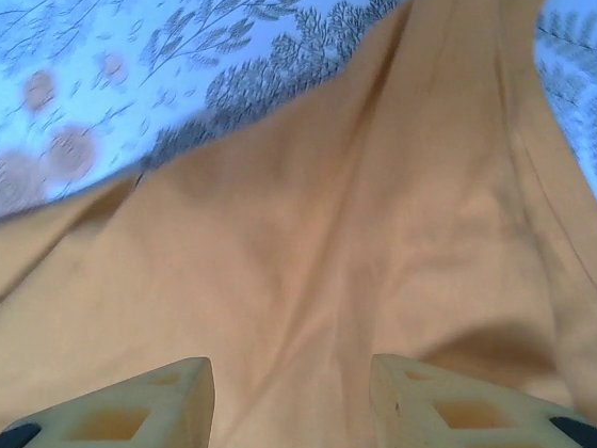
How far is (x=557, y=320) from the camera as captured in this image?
17.9cm

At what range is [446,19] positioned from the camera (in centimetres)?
17.3

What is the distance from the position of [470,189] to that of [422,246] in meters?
0.03

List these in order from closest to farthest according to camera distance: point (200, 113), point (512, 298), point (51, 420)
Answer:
point (51, 420), point (512, 298), point (200, 113)

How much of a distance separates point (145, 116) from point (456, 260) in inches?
6.37

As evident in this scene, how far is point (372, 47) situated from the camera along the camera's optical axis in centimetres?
18.1

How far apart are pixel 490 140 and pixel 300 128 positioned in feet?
0.27

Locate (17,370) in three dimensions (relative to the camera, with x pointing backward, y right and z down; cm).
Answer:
(-20.9, -14.4, 7.5)

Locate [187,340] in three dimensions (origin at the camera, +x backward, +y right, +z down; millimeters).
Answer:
(-193, -52, 54)

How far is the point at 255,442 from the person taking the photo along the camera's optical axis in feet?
0.61

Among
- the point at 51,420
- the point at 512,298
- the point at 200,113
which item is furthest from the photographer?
the point at 200,113

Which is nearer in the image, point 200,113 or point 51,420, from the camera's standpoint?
point 51,420

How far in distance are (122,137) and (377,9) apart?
0.452ft

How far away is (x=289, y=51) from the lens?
19.2 centimetres

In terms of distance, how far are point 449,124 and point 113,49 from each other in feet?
0.55

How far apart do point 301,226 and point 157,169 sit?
0.248 ft

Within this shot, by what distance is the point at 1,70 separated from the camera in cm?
21.7

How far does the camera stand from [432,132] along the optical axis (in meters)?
0.18

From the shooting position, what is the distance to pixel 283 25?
0.19 meters

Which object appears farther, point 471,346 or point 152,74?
point 152,74

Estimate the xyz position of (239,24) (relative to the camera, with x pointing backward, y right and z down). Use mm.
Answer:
(-195, -28, -95)

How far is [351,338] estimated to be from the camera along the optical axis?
0.586 ft

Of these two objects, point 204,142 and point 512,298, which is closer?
point 512,298
